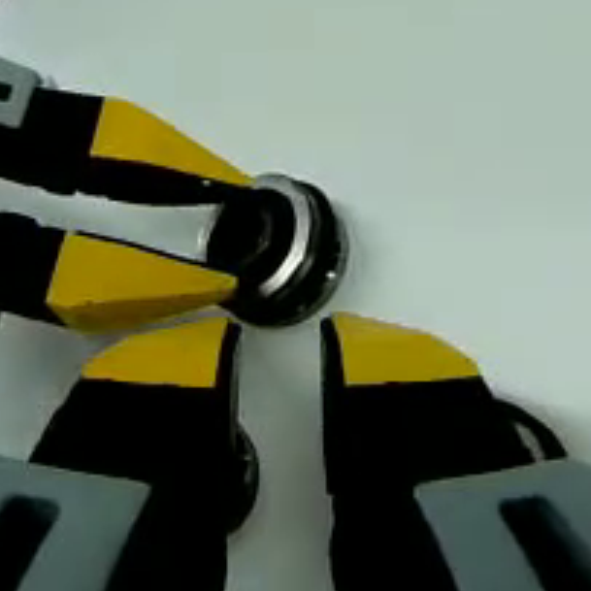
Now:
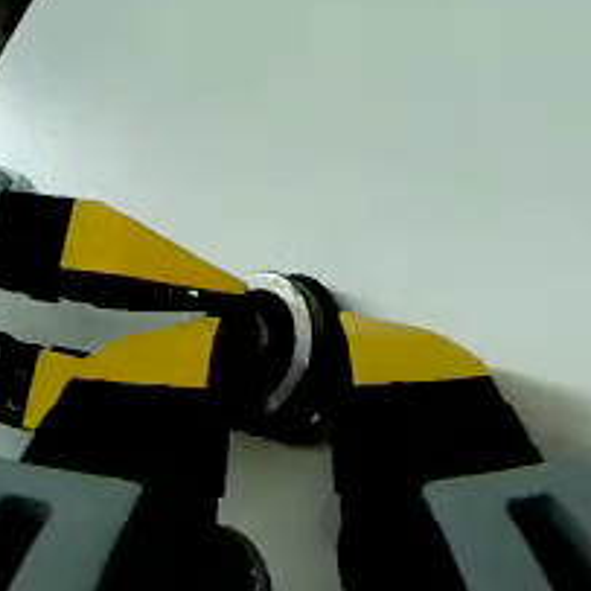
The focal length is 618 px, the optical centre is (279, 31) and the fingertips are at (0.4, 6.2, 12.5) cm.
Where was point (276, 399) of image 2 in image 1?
[271, 284]
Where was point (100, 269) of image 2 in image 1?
[127, 157]
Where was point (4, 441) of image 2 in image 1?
[19, 338]
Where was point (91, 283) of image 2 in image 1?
[117, 171]
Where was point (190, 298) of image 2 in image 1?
[203, 188]
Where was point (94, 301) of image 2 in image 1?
[114, 196]
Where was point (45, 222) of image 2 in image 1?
[75, 117]
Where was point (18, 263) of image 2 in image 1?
[49, 152]
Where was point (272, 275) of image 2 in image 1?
[278, 177]
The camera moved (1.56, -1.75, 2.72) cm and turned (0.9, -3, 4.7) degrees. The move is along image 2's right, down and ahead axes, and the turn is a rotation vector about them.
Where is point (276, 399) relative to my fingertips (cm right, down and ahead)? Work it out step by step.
Match in image 1: (271, 284)
Lens distortion: too large to triangulate
Estimated depth ≈ 12.1 cm
Right of the camera ≈ -0.1 cm
Down from the camera ≈ 8.3 cm
Offset = (right, down, depth) − fingertips = (-0.1, 8.3, 12.1) − (0.4, 6.2, 12.5) = (-0.5, 2.1, -0.4) cm
If I closed now, would that point be between the fingertips? no
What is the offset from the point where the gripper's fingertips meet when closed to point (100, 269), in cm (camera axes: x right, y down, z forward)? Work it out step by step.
Match in image 1: (127, 157)
Lens distortion: too large to triangulate
Estimated depth ≈ 13.6 cm
Right of the camera ≈ -4.3 cm
Down from the camera ≈ 5.7 cm
Offset = (right, down, depth) − fingertips = (-4.3, 5.7, 13.6) − (0.4, 6.2, 12.5) = (-4.7, -0.5, 1.1) cm
If I closed now, would that point be between the fingertips? maybe
